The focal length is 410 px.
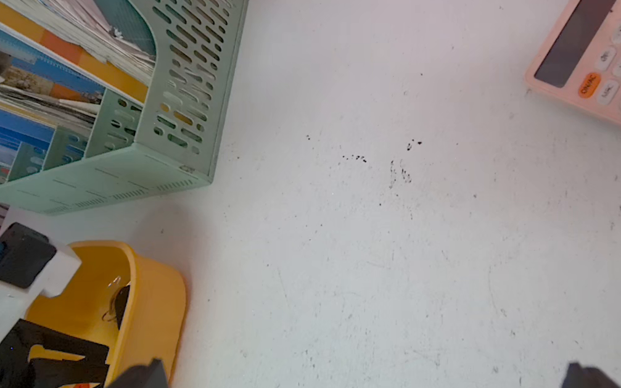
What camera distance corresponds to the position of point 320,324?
12.94 inches

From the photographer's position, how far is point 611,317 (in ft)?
0.700

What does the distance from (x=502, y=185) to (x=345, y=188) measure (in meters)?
0.131

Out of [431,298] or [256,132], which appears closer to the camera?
[431,298]

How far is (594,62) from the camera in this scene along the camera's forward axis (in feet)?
0.784

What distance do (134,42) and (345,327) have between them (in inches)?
12.20

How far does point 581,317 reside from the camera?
0.729ft

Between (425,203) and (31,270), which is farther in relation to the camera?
(31,270)

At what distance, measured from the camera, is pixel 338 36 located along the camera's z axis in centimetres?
41.5

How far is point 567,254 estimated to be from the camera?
234 mm

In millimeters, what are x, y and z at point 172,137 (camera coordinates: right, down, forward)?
(-131, -53, 429)

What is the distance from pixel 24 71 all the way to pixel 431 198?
41.9cm

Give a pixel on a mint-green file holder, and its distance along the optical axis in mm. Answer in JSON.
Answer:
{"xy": [164, 41], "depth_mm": 432}

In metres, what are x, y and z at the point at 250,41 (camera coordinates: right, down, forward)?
(-0.069, -0.173, 0.505)

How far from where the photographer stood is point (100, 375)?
0.393 m

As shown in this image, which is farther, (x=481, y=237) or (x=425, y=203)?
(x=425, y=203)

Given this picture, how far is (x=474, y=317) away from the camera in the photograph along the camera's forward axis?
0.259 metres

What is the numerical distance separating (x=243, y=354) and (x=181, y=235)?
0.503 ft
